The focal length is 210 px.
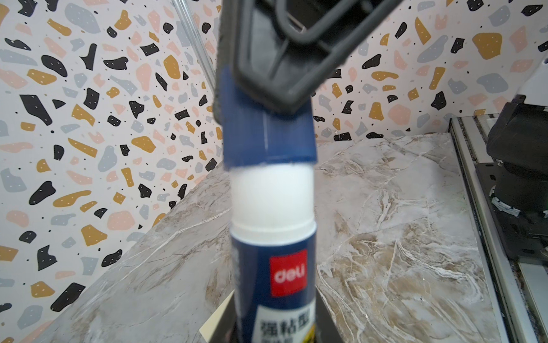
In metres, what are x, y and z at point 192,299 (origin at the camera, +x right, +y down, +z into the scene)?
(-0.143, 0.211, 0.363)

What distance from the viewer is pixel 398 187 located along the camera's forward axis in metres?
0.42

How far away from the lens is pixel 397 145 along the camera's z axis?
1.751ft

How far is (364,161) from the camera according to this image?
0.52 metres

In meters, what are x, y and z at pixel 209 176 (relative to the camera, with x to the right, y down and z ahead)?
(-0.228, 0.019, 0.745)

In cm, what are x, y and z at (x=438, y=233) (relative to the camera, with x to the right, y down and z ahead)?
(25.7, 9.1, 31.5)

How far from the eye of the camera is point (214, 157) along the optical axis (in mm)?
826

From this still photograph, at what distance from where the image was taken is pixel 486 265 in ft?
0.88

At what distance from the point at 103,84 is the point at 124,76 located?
0.06 meters

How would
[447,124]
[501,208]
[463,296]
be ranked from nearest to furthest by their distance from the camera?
1. [463,296]
2. [501,208]
3. [447,124]

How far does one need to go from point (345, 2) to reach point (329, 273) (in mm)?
337

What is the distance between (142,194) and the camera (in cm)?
60.7

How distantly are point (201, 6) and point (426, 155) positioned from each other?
0.77 meters

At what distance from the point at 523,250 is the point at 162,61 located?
0.88 metres

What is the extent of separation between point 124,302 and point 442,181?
2.174ft

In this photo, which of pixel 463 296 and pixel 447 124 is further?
pixel 447 124

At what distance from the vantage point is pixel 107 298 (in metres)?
0.43

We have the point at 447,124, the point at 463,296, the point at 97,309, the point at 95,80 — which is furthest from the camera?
the point at 447,124

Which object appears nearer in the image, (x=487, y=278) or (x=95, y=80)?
(x=487, y=278)

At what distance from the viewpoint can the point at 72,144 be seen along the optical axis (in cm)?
49.0

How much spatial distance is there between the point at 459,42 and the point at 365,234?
0.48 metres

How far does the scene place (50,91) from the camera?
0.46 m

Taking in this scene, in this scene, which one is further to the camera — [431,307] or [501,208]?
[501,208]
